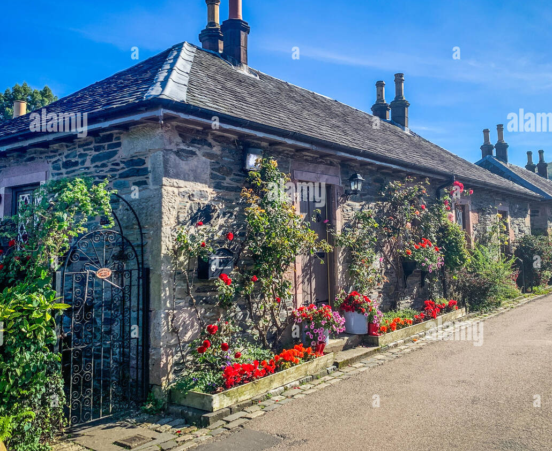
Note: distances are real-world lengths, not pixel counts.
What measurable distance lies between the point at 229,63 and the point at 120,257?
5880 mm

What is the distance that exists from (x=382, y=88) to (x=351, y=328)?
1152 centimetres

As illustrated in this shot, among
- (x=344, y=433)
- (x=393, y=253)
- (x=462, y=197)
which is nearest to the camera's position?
(x=344, y=433)

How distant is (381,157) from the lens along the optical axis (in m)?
9.08

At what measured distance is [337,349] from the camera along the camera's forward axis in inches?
294

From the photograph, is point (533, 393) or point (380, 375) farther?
point (380, 375)

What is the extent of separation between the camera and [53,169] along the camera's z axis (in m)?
7.06

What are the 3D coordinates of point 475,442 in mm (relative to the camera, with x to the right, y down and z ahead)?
(1788, 1946, 3996)

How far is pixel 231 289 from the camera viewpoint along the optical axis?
5990mm

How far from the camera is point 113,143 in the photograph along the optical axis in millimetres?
6269

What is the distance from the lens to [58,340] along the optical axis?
15.6ft

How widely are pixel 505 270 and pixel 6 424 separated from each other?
1232cm

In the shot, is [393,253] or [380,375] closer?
[380,375]

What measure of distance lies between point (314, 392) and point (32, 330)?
3.27 meters

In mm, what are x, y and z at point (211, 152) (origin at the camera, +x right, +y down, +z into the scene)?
(-891, -1013, 6277)

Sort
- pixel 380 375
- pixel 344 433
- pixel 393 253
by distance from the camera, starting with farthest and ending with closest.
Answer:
1. pixel 393 253
2. pixel 380 375
3. pixel 344 433

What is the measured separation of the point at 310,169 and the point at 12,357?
5290 mm

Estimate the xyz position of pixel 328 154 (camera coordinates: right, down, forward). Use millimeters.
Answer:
(952, -1281, 8030)

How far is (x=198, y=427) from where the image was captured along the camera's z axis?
477 centimetres

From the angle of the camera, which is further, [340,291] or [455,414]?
[340,291]

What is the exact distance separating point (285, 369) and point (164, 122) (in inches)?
139

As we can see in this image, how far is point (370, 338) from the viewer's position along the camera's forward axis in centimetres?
784

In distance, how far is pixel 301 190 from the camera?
7795mm
